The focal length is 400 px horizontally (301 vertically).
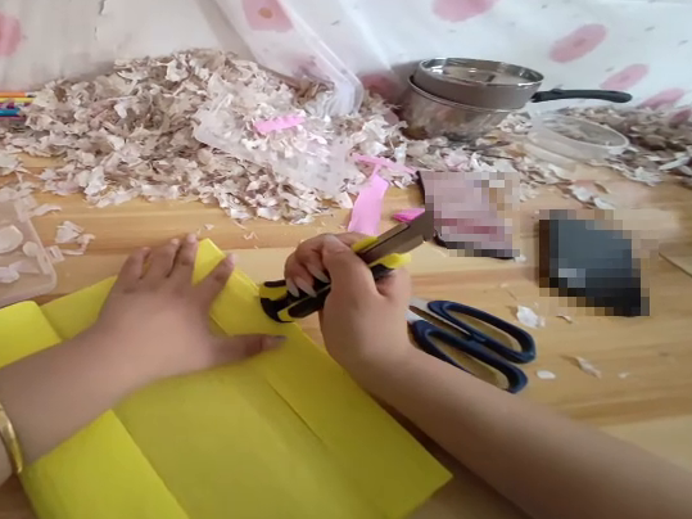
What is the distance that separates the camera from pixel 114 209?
1.164ft

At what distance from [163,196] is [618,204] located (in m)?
0.576

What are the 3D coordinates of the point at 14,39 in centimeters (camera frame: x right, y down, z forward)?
(-37.3, -33.9, 32.4)

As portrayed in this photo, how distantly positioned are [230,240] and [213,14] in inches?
14.89

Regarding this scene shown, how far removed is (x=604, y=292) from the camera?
20.30 inches

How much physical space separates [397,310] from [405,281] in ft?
0.080

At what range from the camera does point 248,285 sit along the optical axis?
1.168ft

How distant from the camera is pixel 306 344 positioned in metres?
0.343

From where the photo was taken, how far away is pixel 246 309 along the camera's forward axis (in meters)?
0.341

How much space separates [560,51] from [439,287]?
23.84 inches

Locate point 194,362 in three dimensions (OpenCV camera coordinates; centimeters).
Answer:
(-9.5, 8.9, 26.9)

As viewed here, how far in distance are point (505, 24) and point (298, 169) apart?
0.454m

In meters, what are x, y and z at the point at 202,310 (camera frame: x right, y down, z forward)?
(-0.100, 0.052, 0.297)

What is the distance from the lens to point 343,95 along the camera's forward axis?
558 mm

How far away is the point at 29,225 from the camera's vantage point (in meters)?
0.295

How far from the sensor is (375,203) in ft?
1.660

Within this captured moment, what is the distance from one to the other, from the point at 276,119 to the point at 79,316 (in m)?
0.359

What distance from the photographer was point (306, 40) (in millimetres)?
466
